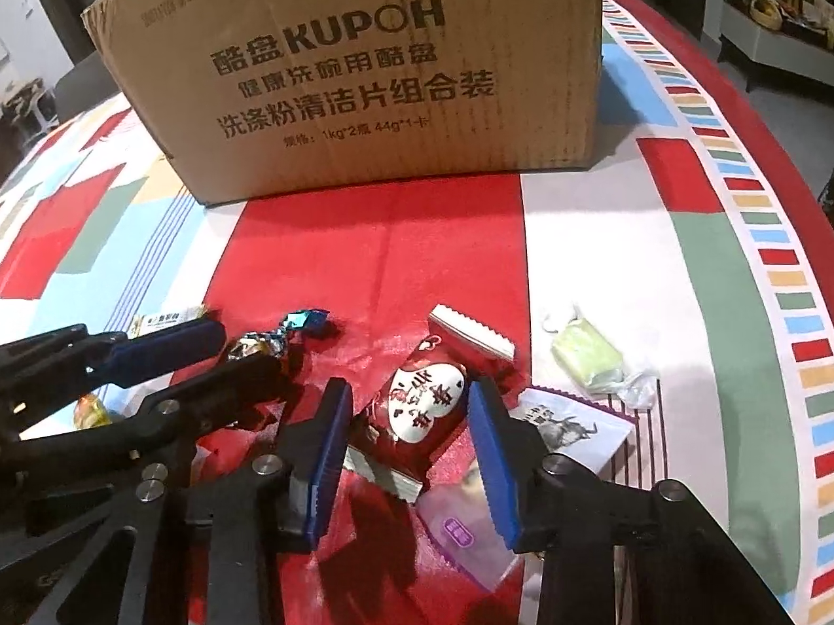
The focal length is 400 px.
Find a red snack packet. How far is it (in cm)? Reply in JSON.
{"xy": [408, 423], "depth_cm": 11.3}
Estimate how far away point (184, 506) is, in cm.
6.5
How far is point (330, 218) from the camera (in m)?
0.203
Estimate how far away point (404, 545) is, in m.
0.108
